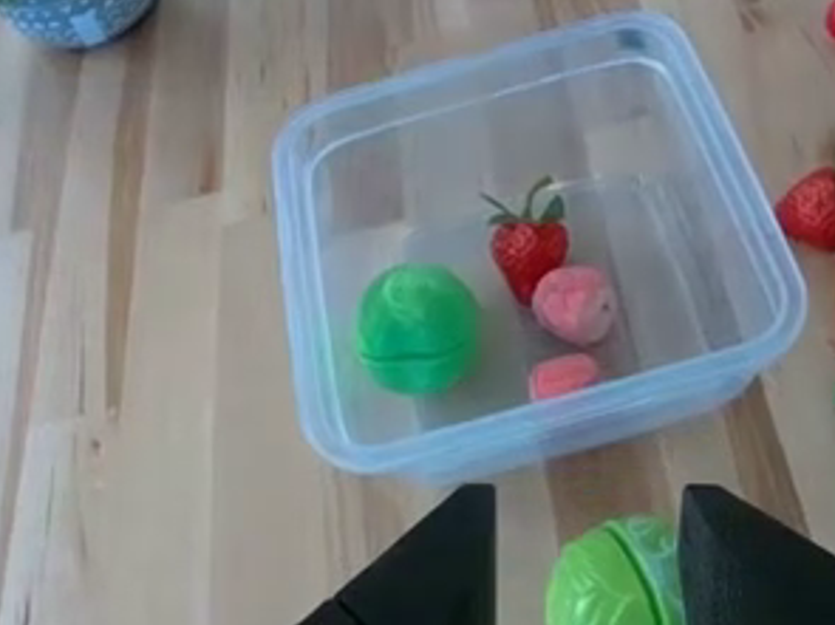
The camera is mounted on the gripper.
Which one is physically more compact, the tupperware at (491, 72) or the green ball at (417, 326)?
Answer: green ball
Down or up in the picture: which way must the green ball at (417, 326) go to end up at the tupperware at (491, 72)?
Answer: up
